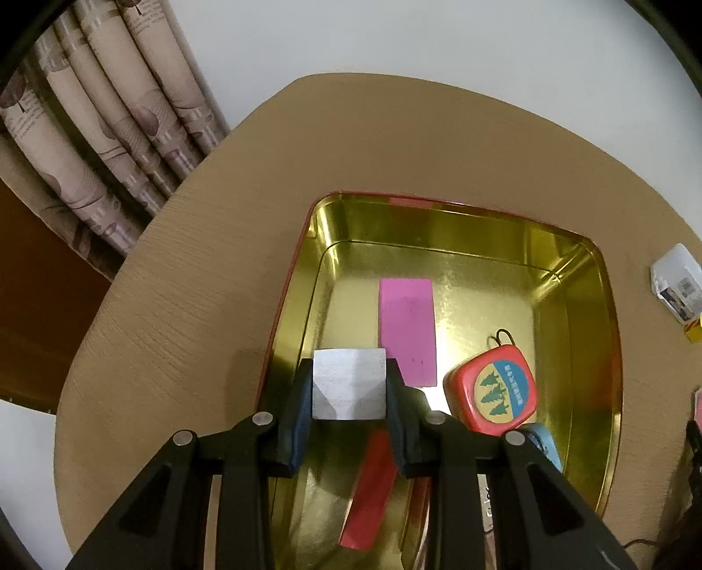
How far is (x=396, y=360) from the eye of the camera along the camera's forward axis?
5.01 inches

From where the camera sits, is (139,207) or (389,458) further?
(139,207)

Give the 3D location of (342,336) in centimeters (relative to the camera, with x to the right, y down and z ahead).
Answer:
(-0.4, 2.4, 15.8)

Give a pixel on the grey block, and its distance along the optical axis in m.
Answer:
(348, 384), 0.110 m

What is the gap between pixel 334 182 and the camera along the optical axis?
0.730 ft

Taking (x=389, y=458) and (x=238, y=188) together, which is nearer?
(x=389, y=458)

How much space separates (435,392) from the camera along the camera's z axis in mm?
139

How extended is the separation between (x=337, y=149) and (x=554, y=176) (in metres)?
0.24

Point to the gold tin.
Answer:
[610, 333]

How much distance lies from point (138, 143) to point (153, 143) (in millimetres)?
41

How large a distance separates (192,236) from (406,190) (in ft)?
0.65

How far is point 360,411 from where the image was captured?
10.3cm

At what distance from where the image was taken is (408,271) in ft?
0.55

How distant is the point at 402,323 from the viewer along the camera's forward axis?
0.14 m

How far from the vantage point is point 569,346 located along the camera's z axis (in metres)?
0.14

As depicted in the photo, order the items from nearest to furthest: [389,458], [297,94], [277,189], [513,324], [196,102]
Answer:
[389,458]
[513,324]
[277,189]
[297,94]
[196,102]

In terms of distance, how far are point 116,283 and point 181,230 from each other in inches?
3.91

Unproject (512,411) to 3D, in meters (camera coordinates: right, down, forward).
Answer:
(0.084, 0.059, 0.110)

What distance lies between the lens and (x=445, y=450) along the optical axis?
62 millimetres
